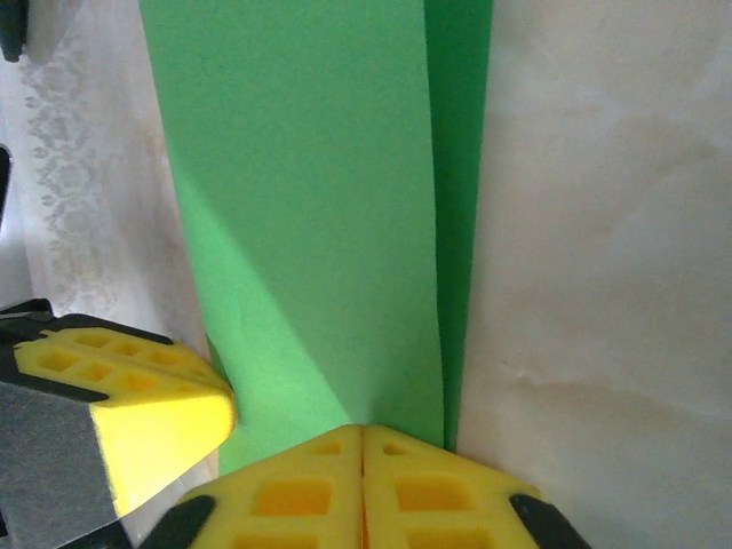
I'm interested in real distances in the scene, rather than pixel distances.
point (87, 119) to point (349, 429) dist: 9 inches
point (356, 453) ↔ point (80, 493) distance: 4 inches
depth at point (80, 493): 5 inches
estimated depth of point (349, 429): 3 inches
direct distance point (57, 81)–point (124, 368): 8 inches
